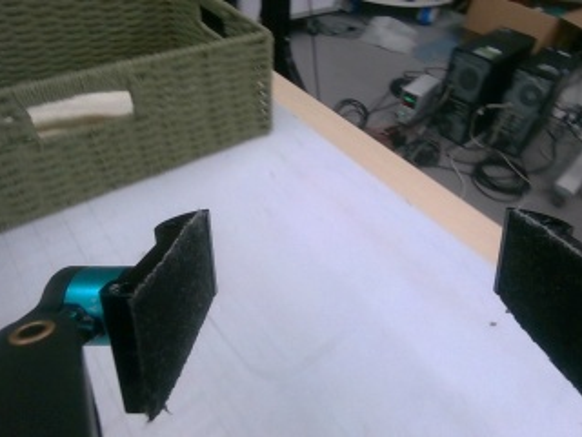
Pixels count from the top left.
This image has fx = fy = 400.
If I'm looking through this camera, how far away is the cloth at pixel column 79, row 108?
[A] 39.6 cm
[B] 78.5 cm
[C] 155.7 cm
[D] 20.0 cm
[A]
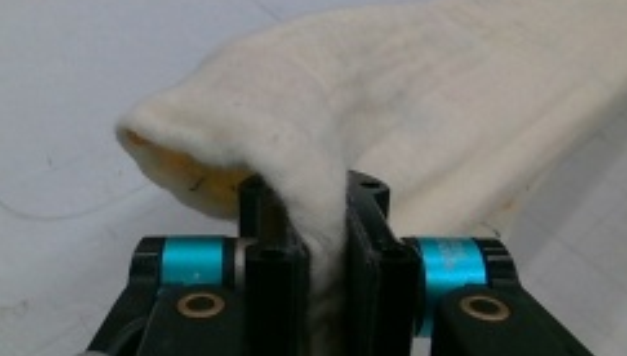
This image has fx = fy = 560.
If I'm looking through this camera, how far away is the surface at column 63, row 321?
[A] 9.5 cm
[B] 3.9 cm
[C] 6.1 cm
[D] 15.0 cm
[D]
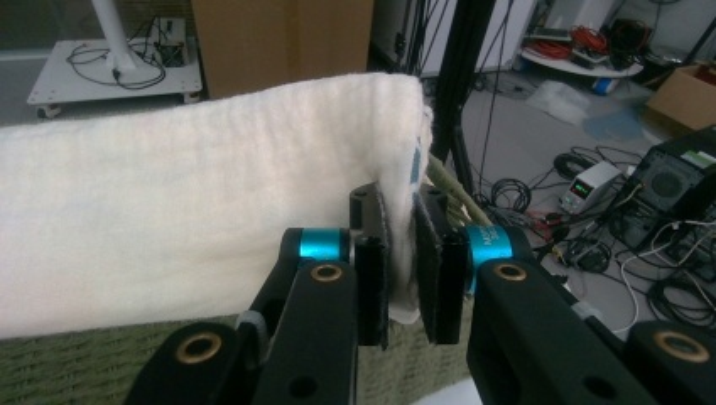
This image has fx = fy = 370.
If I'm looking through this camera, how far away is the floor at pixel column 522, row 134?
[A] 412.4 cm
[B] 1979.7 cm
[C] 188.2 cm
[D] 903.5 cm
[C]
